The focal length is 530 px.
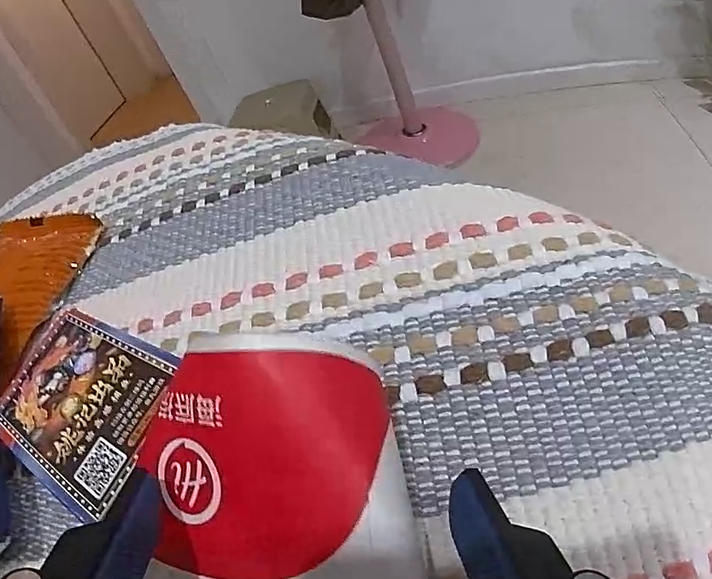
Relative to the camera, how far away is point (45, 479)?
142 mm

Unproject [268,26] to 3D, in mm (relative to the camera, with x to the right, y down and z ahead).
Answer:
(-257, -842, 1517)

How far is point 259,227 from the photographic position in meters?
0.219

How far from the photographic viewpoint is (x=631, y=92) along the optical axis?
4.870 ft

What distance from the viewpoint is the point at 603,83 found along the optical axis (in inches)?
61.25

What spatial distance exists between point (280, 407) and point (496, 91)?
1.751 metres

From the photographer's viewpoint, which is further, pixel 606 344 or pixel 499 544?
pixel 606 344

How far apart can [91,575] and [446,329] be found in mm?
118

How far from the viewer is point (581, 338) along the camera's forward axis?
0.464 feet

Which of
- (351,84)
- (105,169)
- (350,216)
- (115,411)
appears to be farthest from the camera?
(351,84)

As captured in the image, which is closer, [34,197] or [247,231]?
[247,231]

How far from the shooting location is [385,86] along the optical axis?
65.40 inches

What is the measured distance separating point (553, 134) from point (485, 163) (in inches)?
9.60

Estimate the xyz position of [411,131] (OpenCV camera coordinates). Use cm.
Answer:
(17.3, -48.3, 155.6)

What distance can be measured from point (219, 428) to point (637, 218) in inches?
50.30

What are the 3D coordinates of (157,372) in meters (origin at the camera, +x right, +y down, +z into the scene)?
(-0.061, 0.025, 0.154)

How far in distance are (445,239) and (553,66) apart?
1.670 m

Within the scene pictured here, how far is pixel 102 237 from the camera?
25.6cm

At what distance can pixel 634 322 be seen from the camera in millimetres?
139

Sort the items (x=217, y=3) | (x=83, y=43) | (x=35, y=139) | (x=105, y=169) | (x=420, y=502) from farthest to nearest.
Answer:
(x=83, y=43)
(x=35, y=139)
(x=217, y=3)
(x=105, y=169)
(x=420, y=502)

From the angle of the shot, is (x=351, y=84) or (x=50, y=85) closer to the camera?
(x=351, y=84)

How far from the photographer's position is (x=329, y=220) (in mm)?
208

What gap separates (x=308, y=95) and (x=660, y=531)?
61.26 inches
